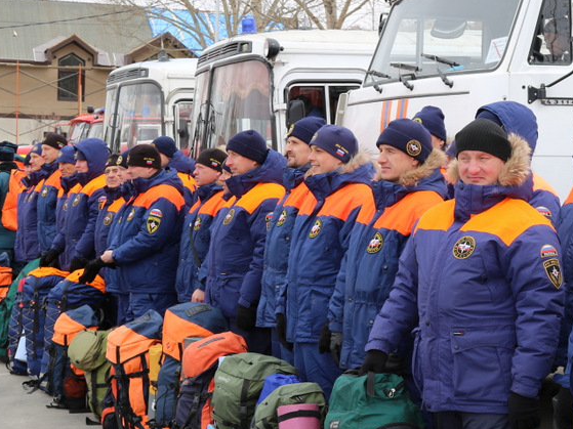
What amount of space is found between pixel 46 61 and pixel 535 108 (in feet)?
149

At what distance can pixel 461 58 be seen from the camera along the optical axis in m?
7.49

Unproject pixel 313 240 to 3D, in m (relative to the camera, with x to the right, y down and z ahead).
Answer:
(0.16, 0.15, 6.40)

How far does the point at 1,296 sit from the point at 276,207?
5312mm

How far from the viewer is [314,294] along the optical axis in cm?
631

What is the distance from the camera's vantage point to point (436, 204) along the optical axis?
5488 mm

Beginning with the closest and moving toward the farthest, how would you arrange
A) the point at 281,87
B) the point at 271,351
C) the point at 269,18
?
the point at 271,351 → the point at 281,87 → the point at 269,18

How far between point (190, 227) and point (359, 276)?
123 inches

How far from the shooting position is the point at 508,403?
440 centimetres

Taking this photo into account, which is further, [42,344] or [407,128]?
[42,344]

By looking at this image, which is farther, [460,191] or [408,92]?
[408,92]

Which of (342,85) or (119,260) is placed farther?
(342,85)

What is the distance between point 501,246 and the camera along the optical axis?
15.0 ft

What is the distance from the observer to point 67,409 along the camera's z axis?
8.97 metres

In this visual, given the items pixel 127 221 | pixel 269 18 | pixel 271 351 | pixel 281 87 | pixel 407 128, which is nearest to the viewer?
pixel 407 128

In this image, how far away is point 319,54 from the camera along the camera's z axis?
11751 millimetres

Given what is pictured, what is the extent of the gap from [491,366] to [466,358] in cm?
11

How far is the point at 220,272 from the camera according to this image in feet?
25.0

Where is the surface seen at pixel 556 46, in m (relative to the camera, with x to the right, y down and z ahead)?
(1.81, -1.14, 7.12)

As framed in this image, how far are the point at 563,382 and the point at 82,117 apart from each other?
2017 centimetres

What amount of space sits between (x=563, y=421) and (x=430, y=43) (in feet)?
13.2

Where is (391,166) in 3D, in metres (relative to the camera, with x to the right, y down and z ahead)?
(0.55, -0.25, 5.59)

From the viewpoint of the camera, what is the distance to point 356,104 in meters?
8.46
